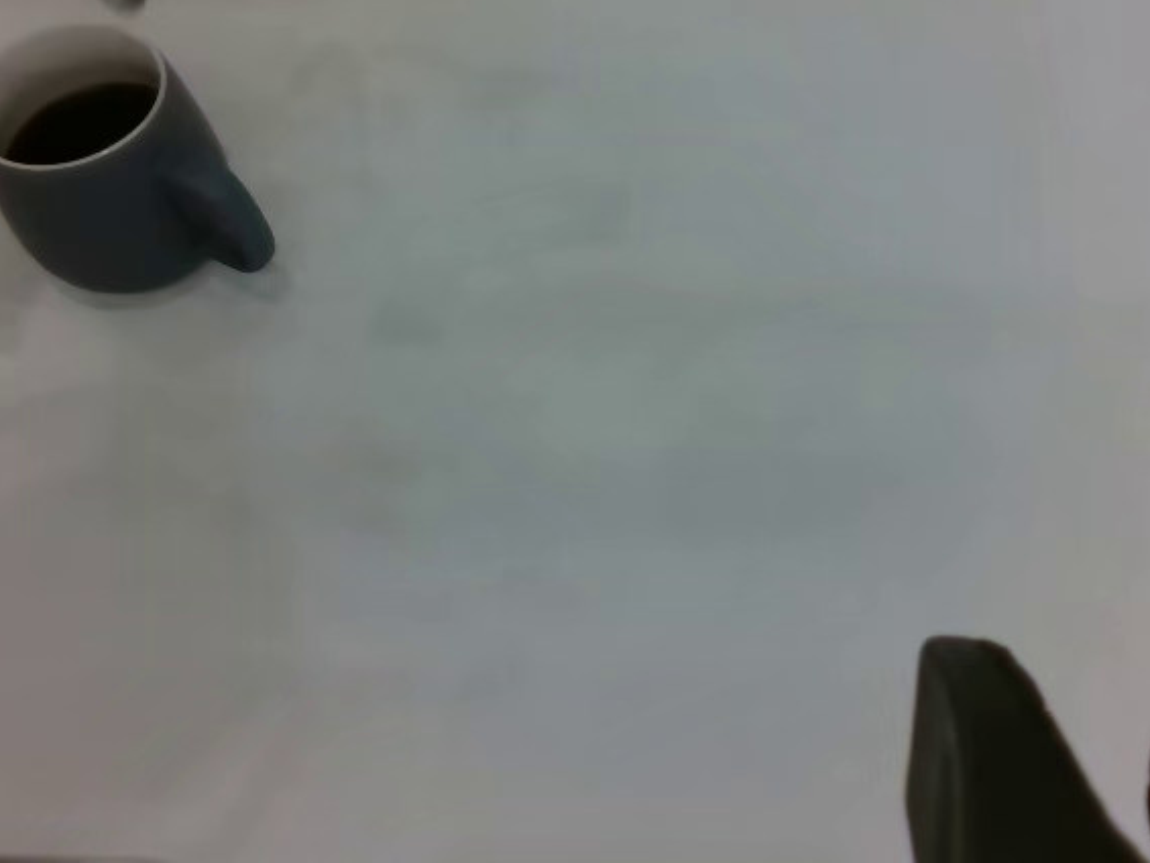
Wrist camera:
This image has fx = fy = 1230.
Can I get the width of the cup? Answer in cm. 9.6 cm
